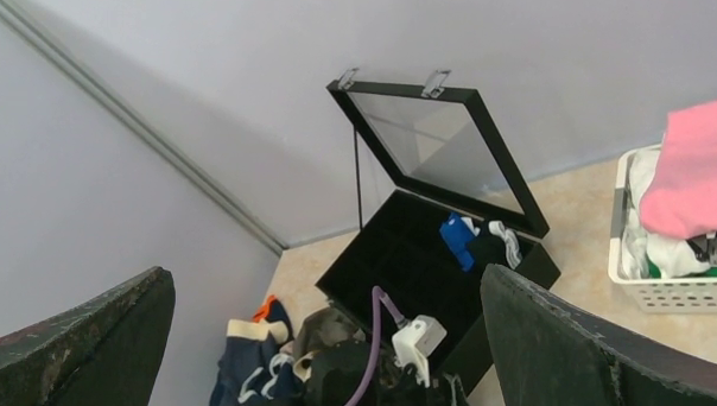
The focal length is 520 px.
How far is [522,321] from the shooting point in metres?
0.12

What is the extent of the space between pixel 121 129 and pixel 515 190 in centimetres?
80.0

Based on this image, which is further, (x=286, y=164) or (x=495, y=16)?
(x=286, y=164)

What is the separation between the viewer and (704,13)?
651 millimetres

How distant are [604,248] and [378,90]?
1.269ft

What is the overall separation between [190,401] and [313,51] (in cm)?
71.6

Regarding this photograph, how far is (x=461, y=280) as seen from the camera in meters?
0.78

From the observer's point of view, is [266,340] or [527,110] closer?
[527,110]

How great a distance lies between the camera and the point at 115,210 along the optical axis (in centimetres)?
98.7

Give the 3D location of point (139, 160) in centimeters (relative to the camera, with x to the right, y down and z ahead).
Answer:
(-45.8, -8.8, 105.5)

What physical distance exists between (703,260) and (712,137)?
0.15m

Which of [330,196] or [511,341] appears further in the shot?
[330,196]

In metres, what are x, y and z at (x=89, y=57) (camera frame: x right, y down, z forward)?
(-0.523, -0.283, 0.975)

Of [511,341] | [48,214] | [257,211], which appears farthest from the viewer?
[257,211]

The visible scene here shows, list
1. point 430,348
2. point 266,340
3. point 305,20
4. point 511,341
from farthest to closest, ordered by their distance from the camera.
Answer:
point 266,340, point 305,20, point 430,348, point 511,341

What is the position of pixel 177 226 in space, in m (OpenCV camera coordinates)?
(-0.389, 0.050, 1.088)

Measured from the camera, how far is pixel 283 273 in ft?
3.89

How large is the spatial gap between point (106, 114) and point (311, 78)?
457mm

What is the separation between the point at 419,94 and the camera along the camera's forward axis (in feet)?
2.10

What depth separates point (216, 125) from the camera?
40.44 inches

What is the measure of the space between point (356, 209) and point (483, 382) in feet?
1.66

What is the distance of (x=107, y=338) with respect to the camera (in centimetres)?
10.2

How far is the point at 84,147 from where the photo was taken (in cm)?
97.2
